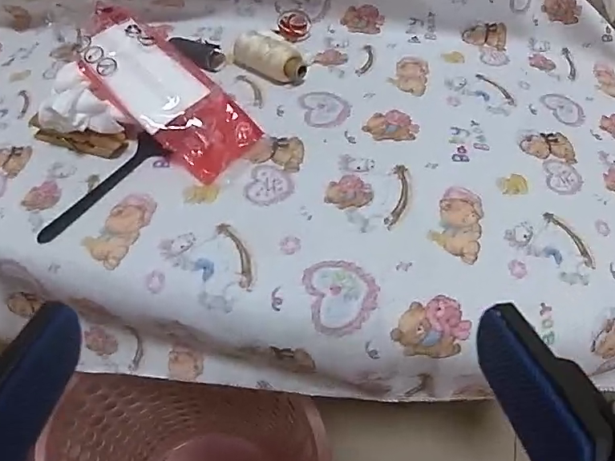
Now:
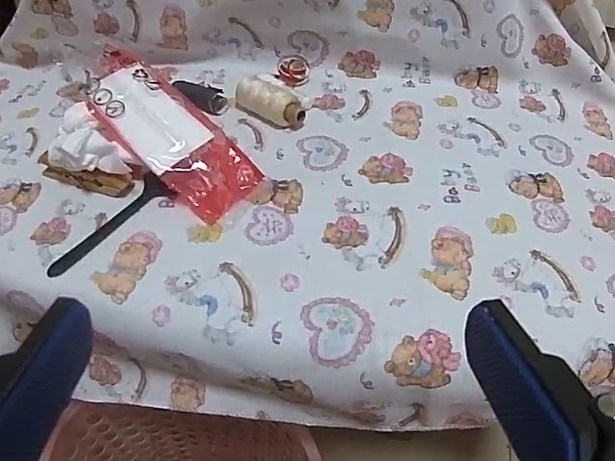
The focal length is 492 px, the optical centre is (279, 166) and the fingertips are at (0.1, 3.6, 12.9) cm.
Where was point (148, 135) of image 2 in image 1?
[142, 93]
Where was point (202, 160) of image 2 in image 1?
[198, 116]
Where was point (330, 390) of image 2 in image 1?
[334, 359]
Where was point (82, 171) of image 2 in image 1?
[73, 132]
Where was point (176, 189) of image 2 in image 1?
[170, 148]
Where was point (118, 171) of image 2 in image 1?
[110, 131]
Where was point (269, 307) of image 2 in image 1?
[268, 271]
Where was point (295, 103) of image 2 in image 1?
[296, 58]
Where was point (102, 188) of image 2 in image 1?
[94, 149]
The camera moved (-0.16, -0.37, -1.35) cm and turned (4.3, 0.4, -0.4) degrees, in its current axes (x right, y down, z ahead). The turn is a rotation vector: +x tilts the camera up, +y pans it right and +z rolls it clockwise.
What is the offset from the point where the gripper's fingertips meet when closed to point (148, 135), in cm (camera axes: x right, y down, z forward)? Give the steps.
Same point in image 1: (142, 93)
Lens distortion: small
With the camera's turn undone = (142, 93) rotated by (-4.3, -0.4, 0.4) degrees = (140, 129)
Disparity in x = 140 − 148 = -8 px, too small to triangulate
Depth ≈ 27.7 cm
Right of the camera ≈ -7.6 cm
Down from the camera ≈ -1.7 cm
Offset = (right, down, depth) − fingertips = (-7.6, -1.7, 27.7) − (0.1, 3.6, 12.9) = (-7.7, -5.3, 14.8) cm
Would closing now pinch that exact spot? no
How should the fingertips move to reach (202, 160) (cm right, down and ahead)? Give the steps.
Same point in image 1: (198, 116)
Lens distortion: small
With the camera's turn undone = (198, 116) rotated by (-4.3, -0.4, 0.4) degrees = (195, 152)
Disparity in y = 152 − 160 = -8 px, too small to triangulate
Depth ≈ 27.8 cm
Right of the camera = (x − centre x) × depth ÷ focal length = (202 − 279) × 27.8 ÷ 492 = -4.4 cm
Down from the camera = (y − centre y) × depth ÷ focal length = (160 − 166) × 27.8 ÷ 492 = -0.3 cm
Offset = (right, down, depth) − fingertips = (-4.4, -0.3, 27.8) − (0.1, 3.6, 12.9) = (-4.5, -3.9, 14.9) cm
Would closing now pinch that exact spot? no
